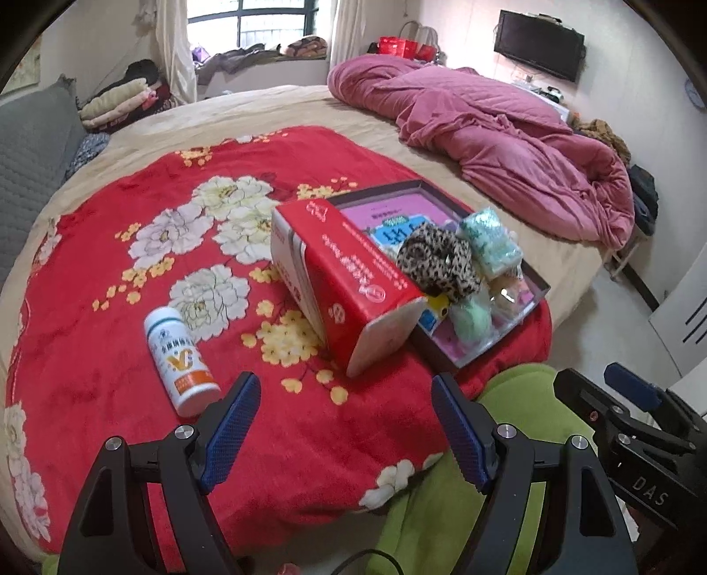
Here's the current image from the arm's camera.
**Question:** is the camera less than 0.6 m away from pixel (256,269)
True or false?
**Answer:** true

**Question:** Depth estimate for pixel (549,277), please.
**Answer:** 39.2 cm

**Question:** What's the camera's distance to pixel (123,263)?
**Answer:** 32.3 cm

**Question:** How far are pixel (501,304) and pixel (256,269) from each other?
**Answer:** 30.1 cm

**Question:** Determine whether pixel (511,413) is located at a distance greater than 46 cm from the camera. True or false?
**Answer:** false

